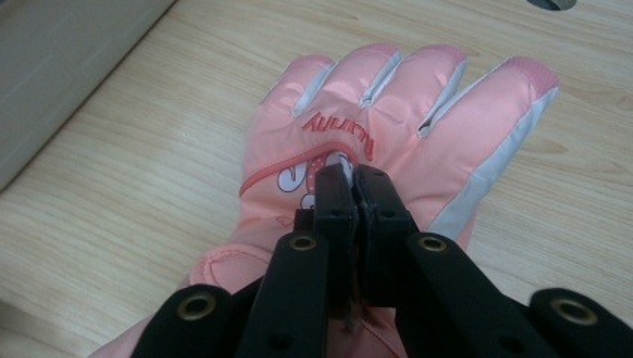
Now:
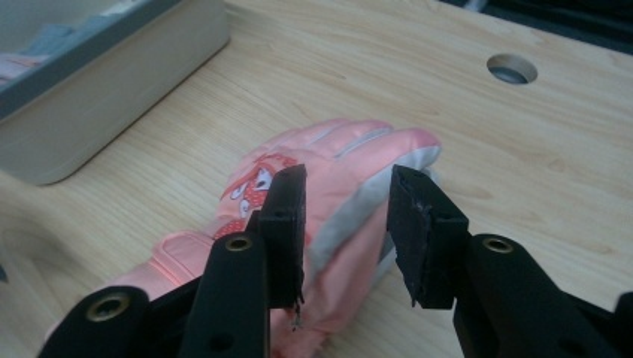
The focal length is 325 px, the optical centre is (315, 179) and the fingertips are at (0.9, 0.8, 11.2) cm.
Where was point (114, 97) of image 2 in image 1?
[46, 67]
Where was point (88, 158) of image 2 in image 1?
[26, 162]
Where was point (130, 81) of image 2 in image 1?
[67, 40]
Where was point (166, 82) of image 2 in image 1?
[120, 41]
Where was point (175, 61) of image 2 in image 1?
[128, 9]
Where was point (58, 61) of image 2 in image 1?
out of view
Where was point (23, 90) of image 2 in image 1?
out of view
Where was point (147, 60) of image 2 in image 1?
[87, 6]
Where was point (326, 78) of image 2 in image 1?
[333, 20]
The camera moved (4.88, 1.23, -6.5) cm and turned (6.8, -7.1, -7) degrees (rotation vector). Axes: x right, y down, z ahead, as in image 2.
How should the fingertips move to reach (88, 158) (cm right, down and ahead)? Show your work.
In image 1: (26, 162)
Lens distortion: small
Corrected for the turn = (26, 162) rotated by (-6.8, 7.1, 7) degrees = (94, 171)
Shift in y = 171 - 158 = 13 px
Pixels from centre = 171 - 179 = -8 px
Depth = (focal length * move down - pixels from centre * move ahead) / shift = (325 * 1.23 - (-8) * (-6.5)) / 13 = (399.75 - 52) / 13 = 347.75 / 13 = 26.8 cm
Right of the camera ~ -18.9 cm
Down from the camera ~ -1.8 cm
Offset = (right, down, depth) - fingertips = (-18.9, -1.8, 26.8) - (0.9, 0.8, 11.2) = (-19.8, -2.6, 15.6) cm
Between the fingers? no
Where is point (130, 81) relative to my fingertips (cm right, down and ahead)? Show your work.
In image 1: (67, 40)
Lens distortion: small
Corrected for the turn = (67, 40) rotated by (-6.8, 7.1, 7) degrees = (148, 69)
Shift in x = 148 - 130 = 18 px
Pixels from centre = 148 - 315 = -167 px
Depth = (focal length * move right - pixels from centre * move ahead) / shift = (325 * 4.88 - (-167) * (-6.5)) / 18 = (1586 - 1085.5) / 18 = 500.5 / 18 = 27.8 cm
Right of the camera = (x - centre x) * depth / focal length = (130 - 315) * 27.8 / 325 = -15.8 cm
Down from the camera = (y - centre y) * depth / focal length = (81 - 179) * 27.8 / 325 = -8.4 cm
Offset = (right, down, depth) - fingertips = (-15.8, -8.4, 27.8) - (0.9, 0.8, 11.2) = (-16.7, -9.2, 16.6) cm
Between the fingers? no
